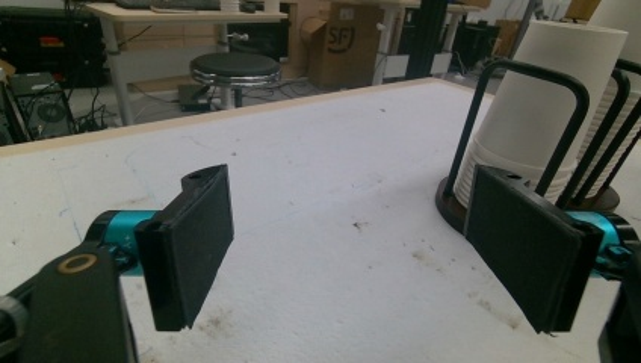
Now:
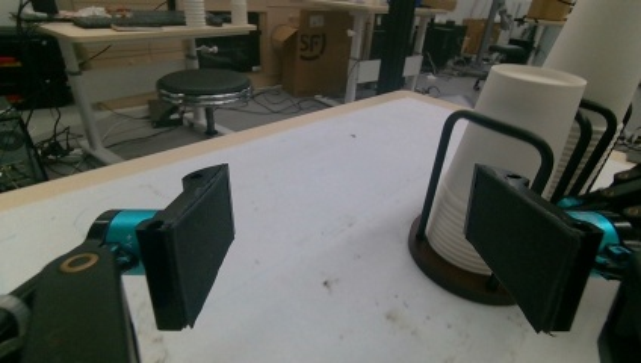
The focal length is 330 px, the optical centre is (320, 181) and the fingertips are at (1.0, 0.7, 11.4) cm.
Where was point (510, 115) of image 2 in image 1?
[548, 63]
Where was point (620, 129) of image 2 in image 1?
out of view
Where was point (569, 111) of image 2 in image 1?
[608, 60]
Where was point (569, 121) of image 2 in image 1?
[607, 72]
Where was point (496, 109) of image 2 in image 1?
[534, 58]
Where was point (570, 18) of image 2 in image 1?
out of view
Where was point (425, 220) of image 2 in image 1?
[453, 179]
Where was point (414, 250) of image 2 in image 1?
[441, 204]
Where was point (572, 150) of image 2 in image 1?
[607, 108]
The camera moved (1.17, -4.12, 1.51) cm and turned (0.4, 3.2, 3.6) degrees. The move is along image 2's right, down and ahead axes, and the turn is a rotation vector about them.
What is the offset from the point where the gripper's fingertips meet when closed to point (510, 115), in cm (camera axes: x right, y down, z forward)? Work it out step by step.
Match in image 1: (548, 63)
Lens distortion: small
With the camera's turn undone = (548, 63) rotated by (-0.4, -3.2, -3.6) degrees = (514, 57)
Shift in y = 57 - 115 = -58 px
Pixels from centre = 57 - 181 = -124 px
Depth = (focal length * move down - pixels from centre * move ahead) / shift = (330 * (-4.12) - (-124) * 1.51) / (-58) = (-1359.6 - (-187.24)) / (-58) = -1172.36 / (-58) = 20.2 cm
Right of the camera ≈ 11.8 cm
Down from the camera ≈ -4.1 cm
From the fingertips = (right, down, depth) - fingertips = (11.8, -4.1, 20.2) - (1.0, 0.7, 11.4) = (10.8, -4.8, 8.8) cm
Is that point where the fingertips would close? no
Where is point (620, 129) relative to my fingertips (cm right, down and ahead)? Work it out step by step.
Match in image 1: out of view, so can't triangulate
Depth by eye ≈ 25.1 cm
Right of the camera ≈ 23.1 cm
Down from the camera ≈ -4.0 cm
From the fingertips = (right, down, depth) - fingertips = (23.1, -4.0, 25.1) - (1.0, 0.7, 11.4) = (22.1, -4.7, 13.7) cm
Is that point where the fingertips would close? no
